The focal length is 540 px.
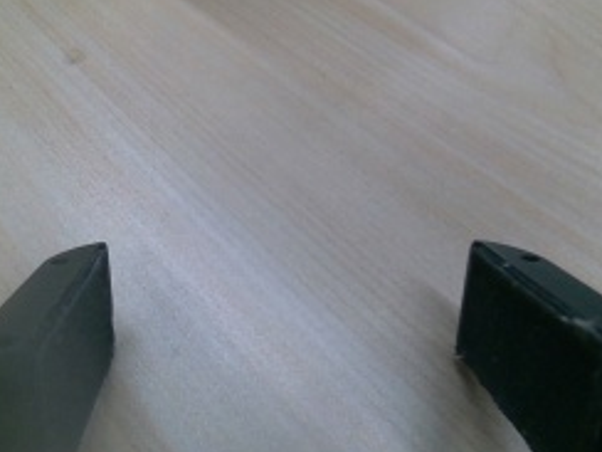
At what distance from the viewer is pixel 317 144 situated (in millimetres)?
132

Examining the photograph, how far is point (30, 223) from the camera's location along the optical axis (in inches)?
4.50

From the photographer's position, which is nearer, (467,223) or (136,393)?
(136,393)

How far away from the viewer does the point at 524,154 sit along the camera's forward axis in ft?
0.444

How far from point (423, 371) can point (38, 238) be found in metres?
0.085

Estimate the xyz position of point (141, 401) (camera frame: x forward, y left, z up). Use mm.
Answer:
(96, 30, -33)

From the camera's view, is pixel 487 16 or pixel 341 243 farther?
pixel 487 16

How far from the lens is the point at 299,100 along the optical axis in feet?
0.458

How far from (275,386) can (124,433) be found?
29 mm

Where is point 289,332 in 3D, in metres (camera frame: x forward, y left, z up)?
(0.106, 0.002, -0.021)

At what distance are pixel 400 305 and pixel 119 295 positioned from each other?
0.189 feet

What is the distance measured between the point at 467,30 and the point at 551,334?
111mm

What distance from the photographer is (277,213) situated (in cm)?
12.1

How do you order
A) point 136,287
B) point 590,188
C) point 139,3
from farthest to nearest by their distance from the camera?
point 139,3
point 590,188
point 136,287

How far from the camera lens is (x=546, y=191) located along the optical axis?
130mm

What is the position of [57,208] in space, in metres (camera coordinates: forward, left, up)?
(0.117, 0.055, 0.004)

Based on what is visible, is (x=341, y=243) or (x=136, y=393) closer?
(x=136, y=393)

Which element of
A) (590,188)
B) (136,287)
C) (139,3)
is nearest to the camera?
(136,287)

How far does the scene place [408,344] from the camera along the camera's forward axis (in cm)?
10.7

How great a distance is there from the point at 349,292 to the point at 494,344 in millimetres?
34

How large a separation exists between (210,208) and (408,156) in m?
0.049

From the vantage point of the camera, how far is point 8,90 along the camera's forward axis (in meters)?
0.135

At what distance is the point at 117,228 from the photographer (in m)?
0.115
